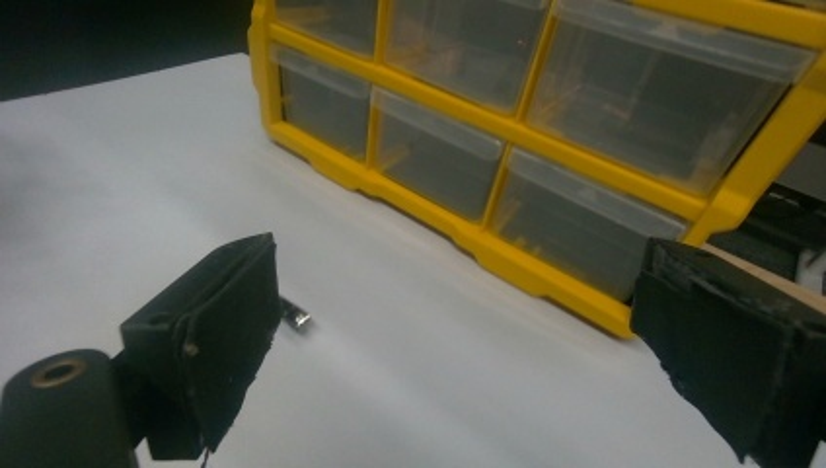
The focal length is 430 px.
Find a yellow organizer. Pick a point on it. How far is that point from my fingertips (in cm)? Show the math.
Where the fingertips would meet: pixel (445, 258), depth ≈ 11.2 cm
Yellow organizer: pixel (571, 127), depth ≈ 26.2 cm
Forward = object depth − fingertip depth = 26.2 − 11.2 = 15.0 cm
Right of the fingertips ≈ 9.0 cm
Down from the fingertips ≈ -7.2 cm
Straight-line distance = √(forward² + right² + down²) = √(15.0² + 9.0² + (-7.2)²) = 18.9 cm
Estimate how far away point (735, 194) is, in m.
0.22
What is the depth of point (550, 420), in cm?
25.5
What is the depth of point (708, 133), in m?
0.22
